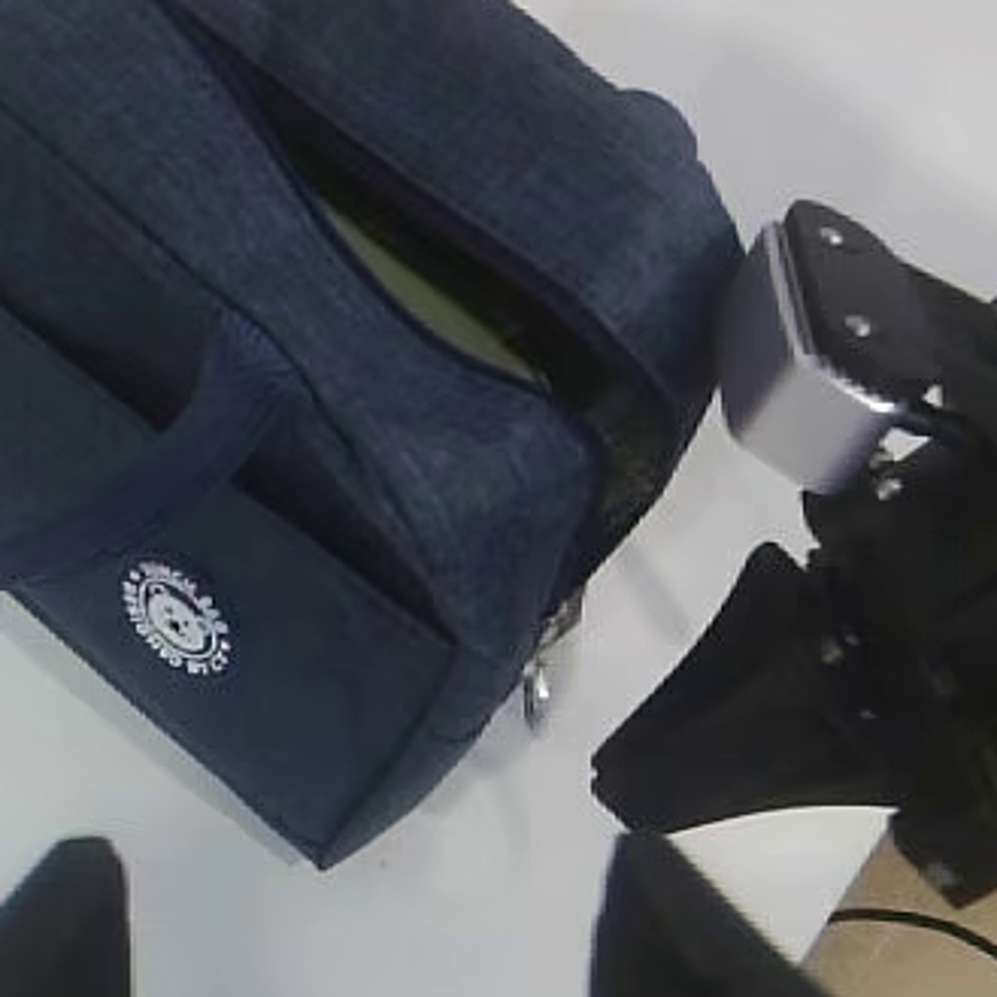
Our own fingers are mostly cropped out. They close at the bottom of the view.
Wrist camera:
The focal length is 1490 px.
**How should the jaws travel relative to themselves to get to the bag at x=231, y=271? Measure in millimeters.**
left by 22 mm; up by 28 mm; forward by 157 mm

